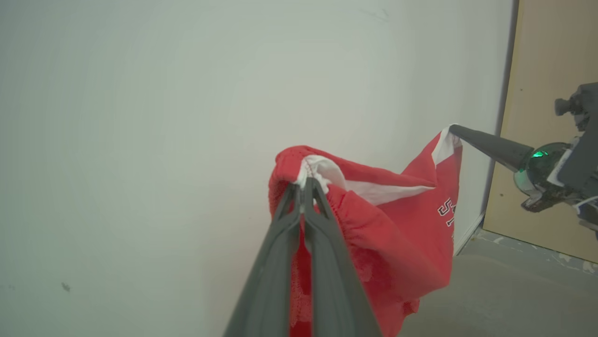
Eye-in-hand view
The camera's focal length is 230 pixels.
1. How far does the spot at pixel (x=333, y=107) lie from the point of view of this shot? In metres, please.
0.334 metres
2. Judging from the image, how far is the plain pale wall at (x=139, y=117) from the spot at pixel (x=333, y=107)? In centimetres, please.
24.1 centimetres
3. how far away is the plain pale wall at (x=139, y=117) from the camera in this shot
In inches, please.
7.6 inches
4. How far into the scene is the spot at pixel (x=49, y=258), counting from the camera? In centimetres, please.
16.9 centimetres
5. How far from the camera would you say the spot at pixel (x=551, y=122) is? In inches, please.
32.4 inches
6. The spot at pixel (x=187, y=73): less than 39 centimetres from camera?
yes
